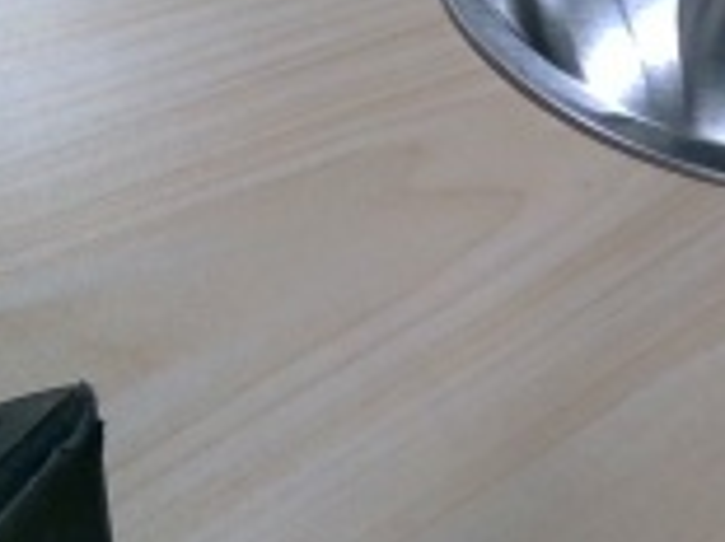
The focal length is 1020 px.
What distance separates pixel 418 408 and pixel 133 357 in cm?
4.7

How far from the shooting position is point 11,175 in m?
0.190

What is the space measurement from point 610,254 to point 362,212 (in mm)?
49

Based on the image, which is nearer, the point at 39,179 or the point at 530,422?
the point at 530,422

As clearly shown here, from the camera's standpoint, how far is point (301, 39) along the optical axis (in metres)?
0.226

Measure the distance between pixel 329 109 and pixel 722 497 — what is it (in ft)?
0.358

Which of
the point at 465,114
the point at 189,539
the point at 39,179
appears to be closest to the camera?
the point at 189,539

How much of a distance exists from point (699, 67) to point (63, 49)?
13.7 cm

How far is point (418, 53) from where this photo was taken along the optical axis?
229 millimetres

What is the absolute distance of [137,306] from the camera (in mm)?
174

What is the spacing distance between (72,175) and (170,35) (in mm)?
45

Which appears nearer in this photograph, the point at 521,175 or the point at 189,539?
the point at 189,539

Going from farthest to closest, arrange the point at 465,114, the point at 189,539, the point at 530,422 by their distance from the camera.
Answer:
the point at 465,114
the point at 530,422
the point at 189,539

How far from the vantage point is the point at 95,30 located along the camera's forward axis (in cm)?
22.0

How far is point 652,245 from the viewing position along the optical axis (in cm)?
19.8

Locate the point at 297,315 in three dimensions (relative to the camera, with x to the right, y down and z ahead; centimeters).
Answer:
(-1.1, 0.8, 17.7)

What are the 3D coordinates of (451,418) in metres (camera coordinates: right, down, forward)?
(0.015, 0.025, 0.166)

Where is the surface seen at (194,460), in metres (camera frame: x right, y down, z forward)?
(-0.025, 0.029, 0.156)

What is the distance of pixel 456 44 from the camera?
23.3 cm

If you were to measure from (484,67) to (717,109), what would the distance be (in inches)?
2.06

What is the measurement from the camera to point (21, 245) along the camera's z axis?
17.9 cm

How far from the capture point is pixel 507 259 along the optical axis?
0.191m
